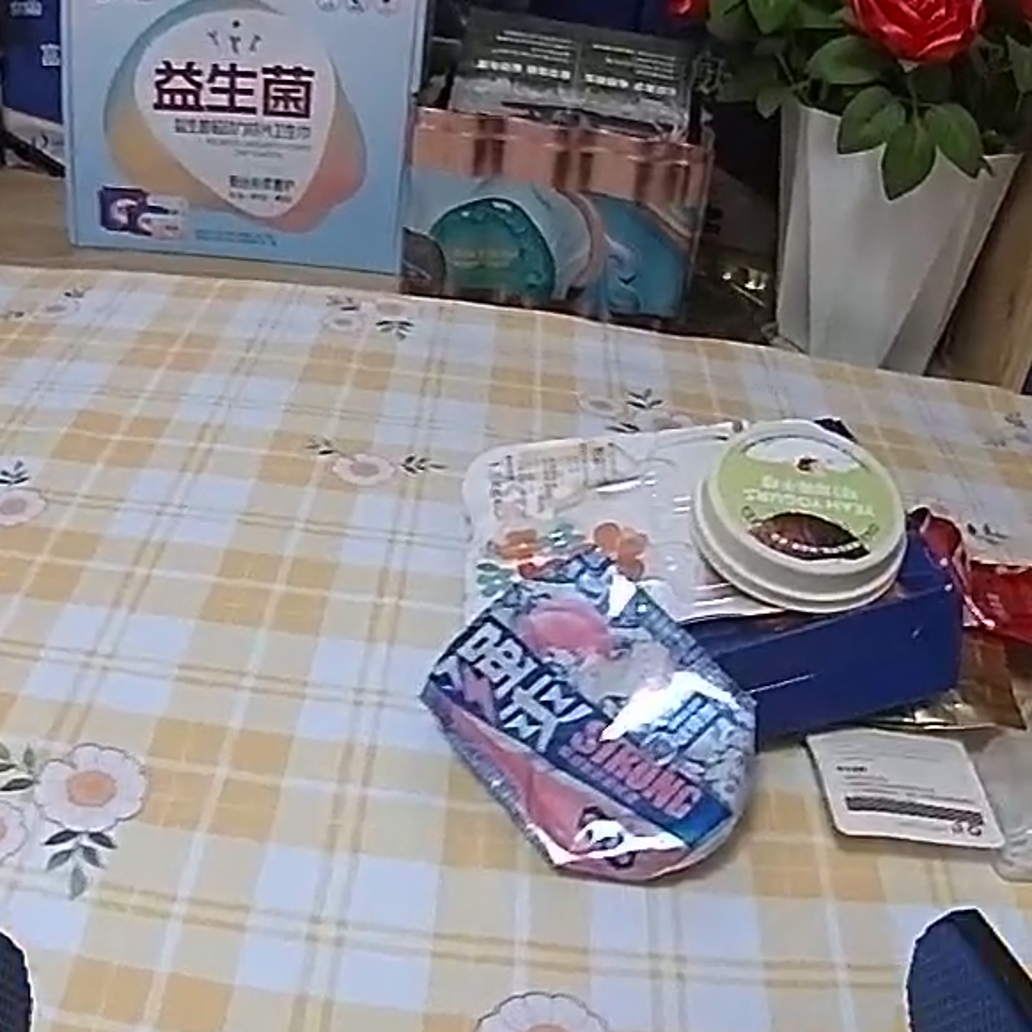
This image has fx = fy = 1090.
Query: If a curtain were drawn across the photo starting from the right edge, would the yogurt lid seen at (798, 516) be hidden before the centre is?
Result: yes
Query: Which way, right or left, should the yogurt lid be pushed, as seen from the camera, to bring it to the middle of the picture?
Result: left
